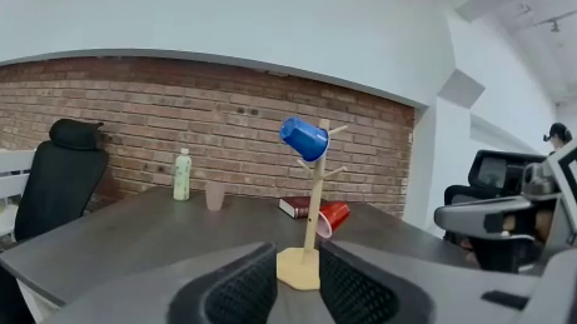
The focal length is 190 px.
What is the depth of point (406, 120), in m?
1.19
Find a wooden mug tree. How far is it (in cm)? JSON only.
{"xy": [297, 265], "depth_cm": 37.8}
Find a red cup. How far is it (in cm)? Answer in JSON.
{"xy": [333, 214], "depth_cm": 40.5}
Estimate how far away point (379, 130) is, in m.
1.14
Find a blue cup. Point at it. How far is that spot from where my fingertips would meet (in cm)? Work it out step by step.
Where the fingertips would meet: at (308, 234), depth: about 11.0 cm
Blue cup: at (311, 140), depth: about 33.7 cm
Ahead = object depth - fingertip depth = 33.7 - 11.0 = 22.7 cm
Right of the fingertips: about 2.0 cm
Down from the fingertips: about -6.6 cm
Straight-line distance = sqrt(ahead^2 + right^2 + down^2) = sqrt(22.7^2 + 2.0^2 + (-6.6)^2) = 23.7 cm
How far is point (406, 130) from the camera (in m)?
1.19
